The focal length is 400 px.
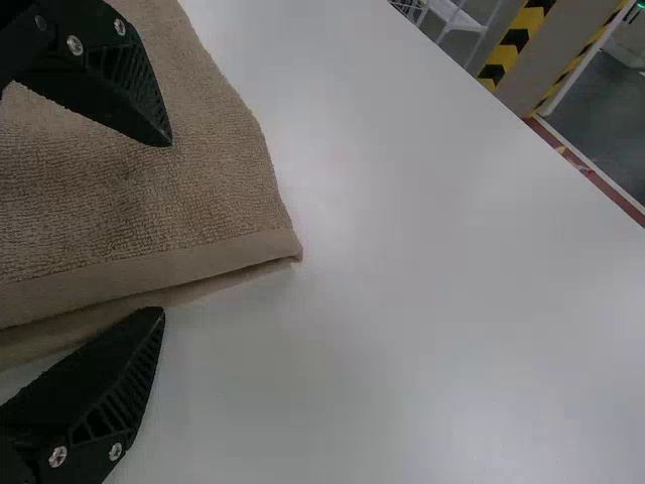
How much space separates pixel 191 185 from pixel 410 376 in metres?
0.149

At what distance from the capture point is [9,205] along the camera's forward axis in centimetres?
17.4

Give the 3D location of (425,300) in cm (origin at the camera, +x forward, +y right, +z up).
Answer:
(23.6, 5.9, -3.6)

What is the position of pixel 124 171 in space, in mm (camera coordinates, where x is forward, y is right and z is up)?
(200, -103, 34)

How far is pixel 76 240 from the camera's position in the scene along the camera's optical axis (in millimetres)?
174

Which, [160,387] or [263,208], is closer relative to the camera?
[160,387]

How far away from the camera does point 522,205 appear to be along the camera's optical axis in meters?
0.341

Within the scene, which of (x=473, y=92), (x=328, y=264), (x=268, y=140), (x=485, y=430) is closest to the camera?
(x=485, y=430)

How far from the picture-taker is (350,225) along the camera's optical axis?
10.11 inches

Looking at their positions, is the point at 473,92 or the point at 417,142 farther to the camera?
the point at 473,92

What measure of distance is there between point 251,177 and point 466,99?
323 mm

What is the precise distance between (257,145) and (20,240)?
0.128 meters

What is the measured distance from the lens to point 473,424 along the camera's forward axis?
0.194 meters

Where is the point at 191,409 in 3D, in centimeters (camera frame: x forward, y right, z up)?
(16.0, -5.5, -6.9)

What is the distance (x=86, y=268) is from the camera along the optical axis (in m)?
0.169

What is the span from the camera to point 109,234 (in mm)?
180

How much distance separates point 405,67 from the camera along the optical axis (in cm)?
44.8

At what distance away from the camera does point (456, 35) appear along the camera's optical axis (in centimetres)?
211.4

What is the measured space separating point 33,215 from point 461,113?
0.384m

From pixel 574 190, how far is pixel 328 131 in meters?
0.260

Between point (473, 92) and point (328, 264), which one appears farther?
point (473, 92)

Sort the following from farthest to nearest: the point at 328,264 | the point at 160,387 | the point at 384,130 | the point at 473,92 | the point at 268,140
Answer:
the point at 473,92 > the point at 384,130 > the point at 268,140 > the point at 328,264 > the point at 160,387

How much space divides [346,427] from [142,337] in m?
0.095
